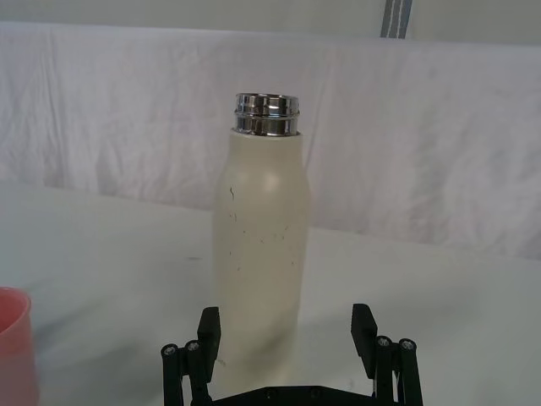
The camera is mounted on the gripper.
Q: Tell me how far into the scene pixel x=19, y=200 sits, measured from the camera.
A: About 23.5 inches.
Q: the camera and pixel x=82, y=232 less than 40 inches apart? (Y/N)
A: Y.
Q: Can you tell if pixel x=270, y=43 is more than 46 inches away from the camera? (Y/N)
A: N.
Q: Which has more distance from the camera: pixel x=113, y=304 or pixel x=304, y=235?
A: Pixel x=113, y=304.
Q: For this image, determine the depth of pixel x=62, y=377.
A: About 10.4 inches.
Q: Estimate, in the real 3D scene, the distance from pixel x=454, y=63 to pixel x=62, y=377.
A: About 24.1 inches.
